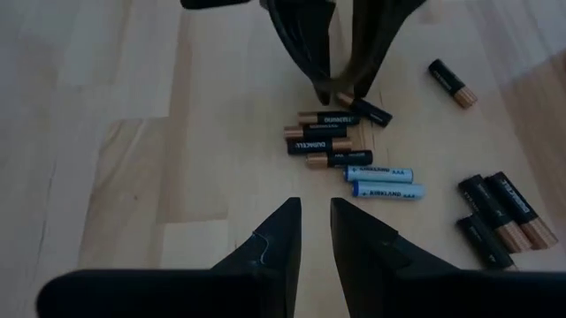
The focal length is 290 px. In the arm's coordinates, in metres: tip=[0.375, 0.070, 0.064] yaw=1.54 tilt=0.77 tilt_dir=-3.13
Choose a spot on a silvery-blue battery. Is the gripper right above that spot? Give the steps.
Silvery-blue battery: at (386, 190)
Going straight down, the gripper lands at: (306, 239)
Error right in the picture ≈ 0.050 m
Error up in the picture ≈ 0.029 m
Picture right, in the arm's axes = (cos(yaw), sin(yaw)) = (cos(1.54), sin(1.54)) = (0.031, 1.000)
Picture up, in the arm's axes = (-sin(yaw), cos(yaw)) = (-1.000, 0.031)
Move = error right * picture right + error up * picture up = 0.050 * (0.031, 1.000) + 0.029 * (-1.000, 0.031) = (-0.027, 0.051) m
Goal = tip + move = (0.375, 0.070) + (-0.027, 0.051) = (0.348, 0.121) m
Distance to move = sqrt((-0.027)^2 + 0.051^2) = 0.058 m
Lined up (within 0.02 m)? 0.058 >= 0.02, so no
